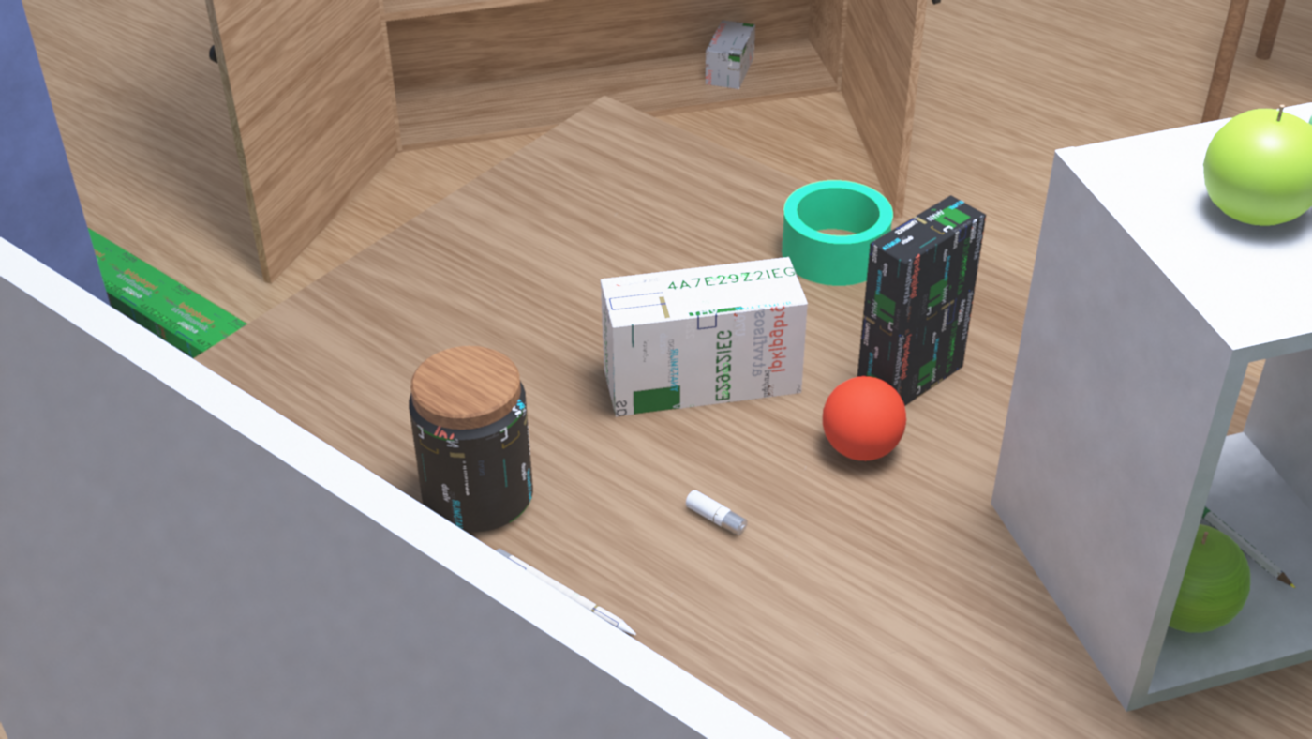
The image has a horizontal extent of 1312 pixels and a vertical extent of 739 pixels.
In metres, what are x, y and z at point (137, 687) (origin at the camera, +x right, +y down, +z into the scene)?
(-0.352, 0.216, 1.106)

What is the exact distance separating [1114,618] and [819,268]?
1.563 feet

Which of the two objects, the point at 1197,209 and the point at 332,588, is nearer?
the point at 332,588

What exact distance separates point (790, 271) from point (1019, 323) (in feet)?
0.777

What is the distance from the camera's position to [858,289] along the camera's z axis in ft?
4.850

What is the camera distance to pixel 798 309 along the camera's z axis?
1311 mm

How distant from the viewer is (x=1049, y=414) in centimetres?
114.4

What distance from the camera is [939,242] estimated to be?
126.2 cm

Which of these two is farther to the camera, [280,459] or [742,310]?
[742,310]

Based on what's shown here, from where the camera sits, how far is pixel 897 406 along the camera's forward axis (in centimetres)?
127.7

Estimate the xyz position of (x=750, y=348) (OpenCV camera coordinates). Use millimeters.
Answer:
(77, -17, 1329)

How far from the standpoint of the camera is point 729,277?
1.334 metres

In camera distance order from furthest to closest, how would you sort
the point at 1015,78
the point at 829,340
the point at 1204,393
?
the point at 1015,78
the point at 829,340
the point at 1204,393

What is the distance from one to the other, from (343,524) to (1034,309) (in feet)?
1.865

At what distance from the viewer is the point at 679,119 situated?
9.641 feet

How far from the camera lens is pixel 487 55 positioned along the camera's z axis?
2.983 metres

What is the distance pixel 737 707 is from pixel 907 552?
60.5 centimetres
